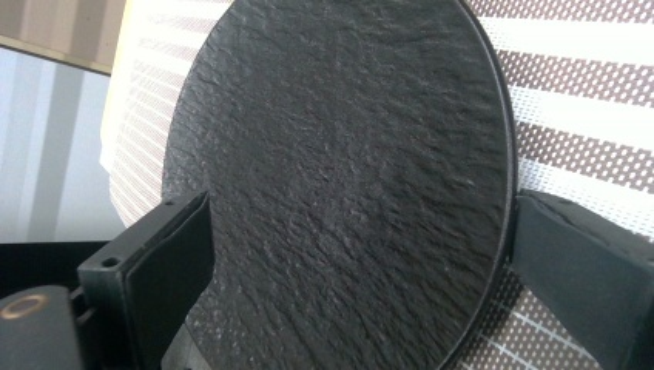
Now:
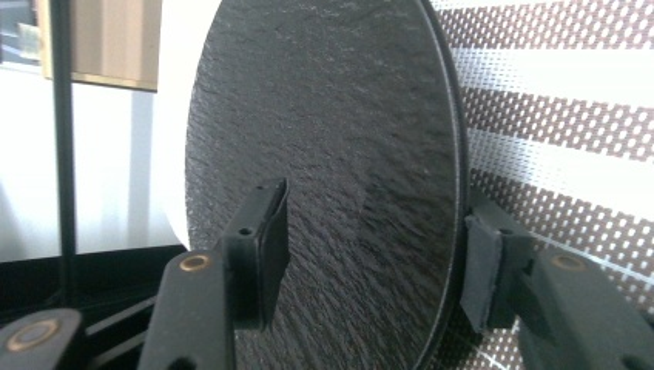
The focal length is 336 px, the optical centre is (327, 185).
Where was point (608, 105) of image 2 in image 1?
[616, 145]
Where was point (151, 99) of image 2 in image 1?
[82, 76]
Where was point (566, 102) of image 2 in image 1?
[583, 139]
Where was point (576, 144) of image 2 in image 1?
[588, 172]
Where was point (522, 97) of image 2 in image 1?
[545, 130]
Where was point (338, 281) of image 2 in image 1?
[353, 278]
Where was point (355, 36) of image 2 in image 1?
[399, 55]
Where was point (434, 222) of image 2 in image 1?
[475, 226]
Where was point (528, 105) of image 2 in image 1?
[550, 137]
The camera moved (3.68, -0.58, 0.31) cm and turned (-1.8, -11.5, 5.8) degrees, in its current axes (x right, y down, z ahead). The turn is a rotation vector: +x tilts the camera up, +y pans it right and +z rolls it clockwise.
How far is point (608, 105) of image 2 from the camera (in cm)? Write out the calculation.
Same point in image 1: (616, 145)
Lens distortion: small
With the camera's turn undone = (616, 145) rotated by (1.8, 11.5, -5.8) degrees = (755, 83)
Shift in x = 755 − 608 = 147 px
Pixels from centre = 755 − 327 = 428 px
Depth = (focal length × move right − pixels from centre × move ahead) / shift = (336 × 3.68 − 428 × 0.31) / 147 = (1236.48 − 132.68) / 147 = 1103.8 / 147 = 7.5 cm
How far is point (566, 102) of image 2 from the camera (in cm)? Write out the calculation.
Same point in image 1: (583, 139)
Lens distortion: small
With the camera's turn undone = (583, 139) rotated by (1.8, 11.5, -5.8) degrees = (705, 82)
Shift in x = 705 − 566 = 139 px
Pixels from centre = 705 − 327 = 378 px
Depth = (focal length × move right − pixels from centre × move ahead) / shift = (336 × 3.68 − 378 × 0.31) / 139 = (1236.48 − 117.18) / 139 = 1119.3 / 139 = 8.1 cm
